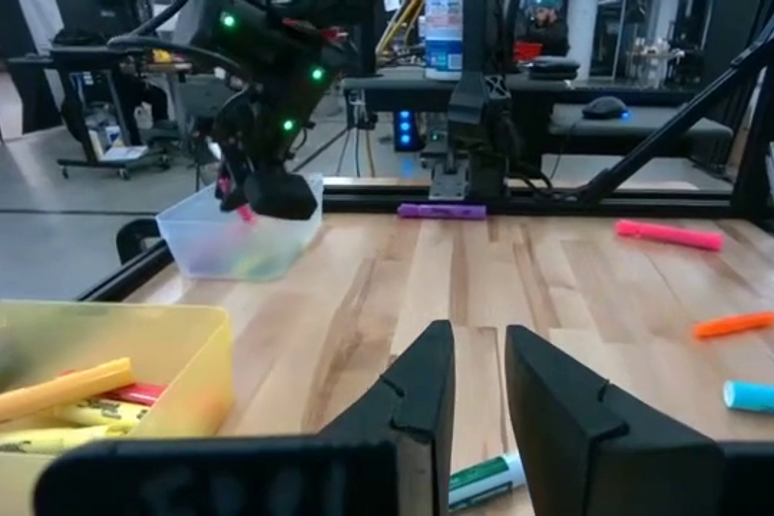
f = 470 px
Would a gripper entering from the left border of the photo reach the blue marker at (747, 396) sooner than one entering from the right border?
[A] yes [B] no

[B] no

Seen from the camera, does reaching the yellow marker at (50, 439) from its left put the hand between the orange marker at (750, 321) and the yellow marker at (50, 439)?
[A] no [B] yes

[A] no

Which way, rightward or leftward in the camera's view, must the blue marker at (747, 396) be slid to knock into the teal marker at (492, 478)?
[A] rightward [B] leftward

[B] leftward

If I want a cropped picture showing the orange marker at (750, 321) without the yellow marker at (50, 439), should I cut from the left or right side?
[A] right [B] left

[B] left

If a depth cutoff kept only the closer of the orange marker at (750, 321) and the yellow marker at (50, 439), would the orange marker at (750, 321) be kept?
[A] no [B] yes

[A] no

